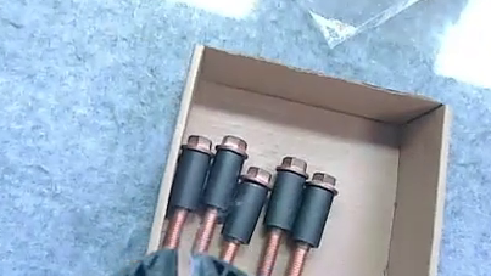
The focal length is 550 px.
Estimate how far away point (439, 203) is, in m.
0.302
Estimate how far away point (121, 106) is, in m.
0.338
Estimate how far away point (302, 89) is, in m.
0.332
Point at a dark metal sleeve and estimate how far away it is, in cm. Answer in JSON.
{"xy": [318, 198], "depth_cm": 32.5}
